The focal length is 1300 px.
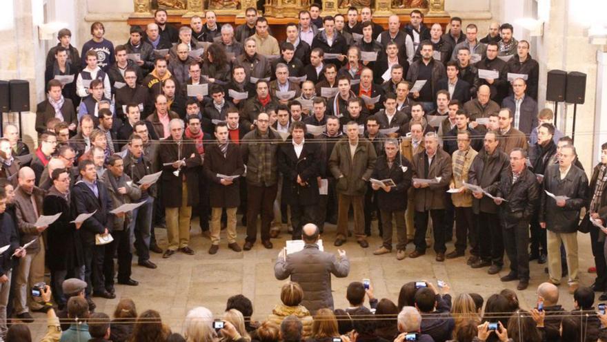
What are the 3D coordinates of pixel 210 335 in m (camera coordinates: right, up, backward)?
(-0.79, -1.38, -10.95)

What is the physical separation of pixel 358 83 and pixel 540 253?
12.7 ft

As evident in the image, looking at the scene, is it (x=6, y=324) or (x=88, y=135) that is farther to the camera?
(x=88, y=135)

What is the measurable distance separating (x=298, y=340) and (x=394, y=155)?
20.2 ft

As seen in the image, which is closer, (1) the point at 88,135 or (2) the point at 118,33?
(1) the point at 88,135

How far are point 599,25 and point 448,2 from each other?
534cm

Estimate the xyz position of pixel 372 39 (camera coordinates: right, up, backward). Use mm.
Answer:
(1082, 2056, -20281)

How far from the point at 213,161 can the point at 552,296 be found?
6.10 m

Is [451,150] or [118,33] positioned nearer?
[451,150]

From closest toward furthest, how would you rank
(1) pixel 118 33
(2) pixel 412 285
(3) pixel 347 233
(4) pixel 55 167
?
1. (2) pixel 412 285
2. (4) pixel 55 167
3. (3) pixel 347 233
4. (1) pixel 118 33

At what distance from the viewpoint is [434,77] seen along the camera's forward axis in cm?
1894

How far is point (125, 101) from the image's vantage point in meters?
18.4

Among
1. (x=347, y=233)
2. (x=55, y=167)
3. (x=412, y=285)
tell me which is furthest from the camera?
(x=347, y=233)

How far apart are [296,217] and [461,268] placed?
2.36 metres

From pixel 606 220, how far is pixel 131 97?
7046 mm

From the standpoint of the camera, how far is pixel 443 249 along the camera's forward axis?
16.8 meters

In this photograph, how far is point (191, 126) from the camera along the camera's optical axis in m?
16.9

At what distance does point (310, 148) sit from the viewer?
17.0 metres

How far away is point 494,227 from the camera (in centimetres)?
1628

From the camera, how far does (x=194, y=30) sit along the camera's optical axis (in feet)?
66.8

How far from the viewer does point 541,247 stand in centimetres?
1684

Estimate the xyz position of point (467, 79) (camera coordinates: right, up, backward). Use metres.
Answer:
(2.39, 1.33, -18.95)

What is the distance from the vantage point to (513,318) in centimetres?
1126
